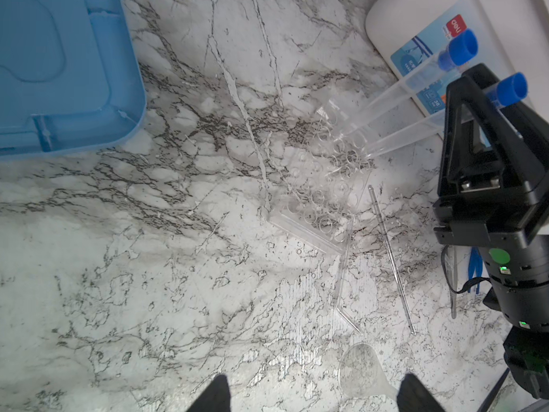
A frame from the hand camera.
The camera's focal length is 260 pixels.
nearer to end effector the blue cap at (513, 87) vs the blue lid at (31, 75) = blue cap
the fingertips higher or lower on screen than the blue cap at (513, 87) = lower
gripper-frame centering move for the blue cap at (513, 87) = right by 12.7 cm; up by 9.3 cm
